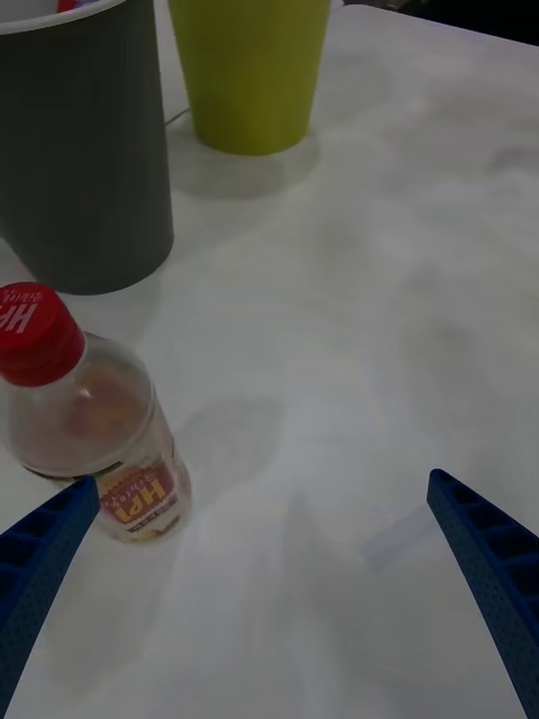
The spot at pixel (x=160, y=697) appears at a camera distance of 26.0 cm.
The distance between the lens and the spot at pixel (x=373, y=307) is 42.5 cm.
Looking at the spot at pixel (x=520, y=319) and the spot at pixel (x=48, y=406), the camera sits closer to the spot at pixel (x=48, y=406).
